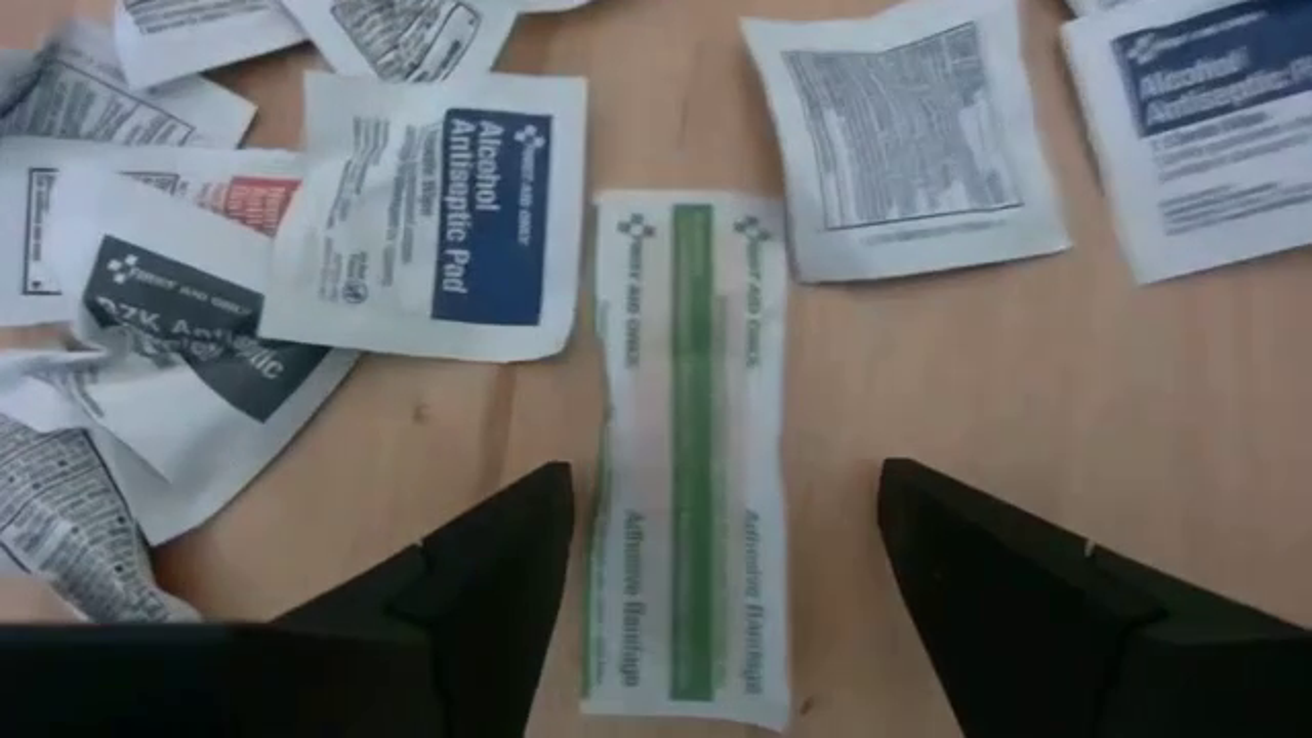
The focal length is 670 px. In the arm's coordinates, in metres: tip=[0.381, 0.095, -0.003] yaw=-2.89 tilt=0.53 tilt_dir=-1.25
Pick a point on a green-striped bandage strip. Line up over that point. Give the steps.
Green-striped bandage strip: pixel (687, 452)
Spot straight below the gripper: (723, 483)
Gap right in the picture ≈ -0.006 m
Gap up in the picture ≈ 0.006 m
Picture right, in the arm's axes = (cos(yaw), sin(yaw)) = (cos(-2.89), sin(-2.89)) = (-0.969, -0.249)
Picture up, in the arm's axes = (-sin(yaw), cos(yaw)) = (0.249, -0.969)
Move = gap right × picture right + gap up × picture up = -0.006 × (-0.969, -0.249) + 0.006 × (0.249, -0.969) = (0.007, -0.004) m
Goal = tip + move = (0.381, 0.095) + (0.007, -0.004) = (0.388, 0.091) m
Distance to move = √(0.007² + (-0.004)²) = 0.008 m
Already lined up (within 0.02 m)? 0.008 < 0.02, so yes
